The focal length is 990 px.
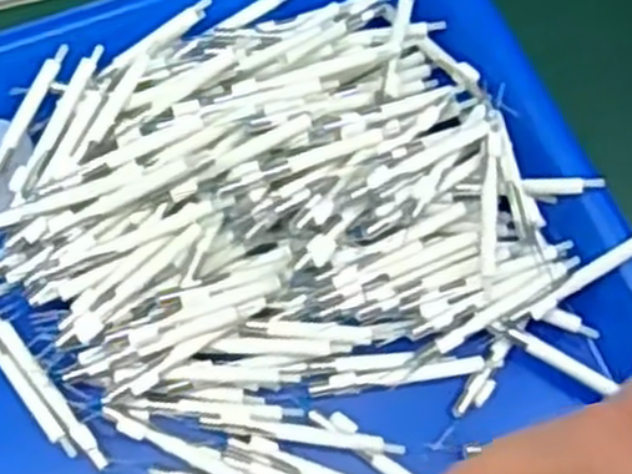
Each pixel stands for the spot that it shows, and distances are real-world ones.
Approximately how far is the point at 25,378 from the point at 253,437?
6.9 centimetres

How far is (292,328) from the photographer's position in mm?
298

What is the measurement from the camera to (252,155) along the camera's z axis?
0.983 ft

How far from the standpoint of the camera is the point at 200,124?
0.977 ft

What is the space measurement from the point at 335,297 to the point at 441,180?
0.167 feet

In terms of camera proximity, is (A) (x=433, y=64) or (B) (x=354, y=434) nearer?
(B) (x=354, y=434)

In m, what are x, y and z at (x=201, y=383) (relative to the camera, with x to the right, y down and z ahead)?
(-0.034, 0.043, 0.293)

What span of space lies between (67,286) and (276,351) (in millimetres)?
65

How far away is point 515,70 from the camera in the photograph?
13.01 inches

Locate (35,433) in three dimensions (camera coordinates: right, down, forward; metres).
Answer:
(-0.083, 0.058, 0.290)

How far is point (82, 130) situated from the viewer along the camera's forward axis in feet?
1.009

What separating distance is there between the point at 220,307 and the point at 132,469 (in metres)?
0.053

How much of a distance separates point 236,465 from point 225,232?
0.069m

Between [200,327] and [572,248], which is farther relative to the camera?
[572,248]

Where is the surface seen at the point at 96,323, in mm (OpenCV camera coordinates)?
(-64, 25, 286)

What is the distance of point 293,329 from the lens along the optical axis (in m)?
0.298

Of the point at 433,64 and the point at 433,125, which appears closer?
the point at 433,125

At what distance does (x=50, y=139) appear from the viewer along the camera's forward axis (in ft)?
1.007

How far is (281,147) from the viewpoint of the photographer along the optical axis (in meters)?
0.303

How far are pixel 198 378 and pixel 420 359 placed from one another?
0.068 m

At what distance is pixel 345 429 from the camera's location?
0.297 metres
